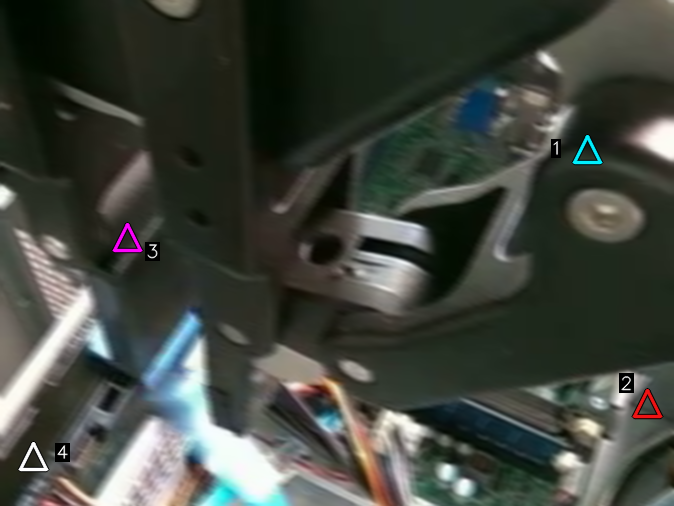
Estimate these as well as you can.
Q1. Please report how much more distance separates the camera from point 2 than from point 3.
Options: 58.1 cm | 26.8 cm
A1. 26.8 cm

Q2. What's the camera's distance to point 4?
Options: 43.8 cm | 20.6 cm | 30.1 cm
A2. 20.6 cm

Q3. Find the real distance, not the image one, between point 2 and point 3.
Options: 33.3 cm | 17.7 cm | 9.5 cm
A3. 33.3 cm

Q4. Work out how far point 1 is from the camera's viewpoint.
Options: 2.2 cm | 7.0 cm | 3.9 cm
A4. 7.0 cm

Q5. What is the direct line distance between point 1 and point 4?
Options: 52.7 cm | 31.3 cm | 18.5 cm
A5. 18.5 cm

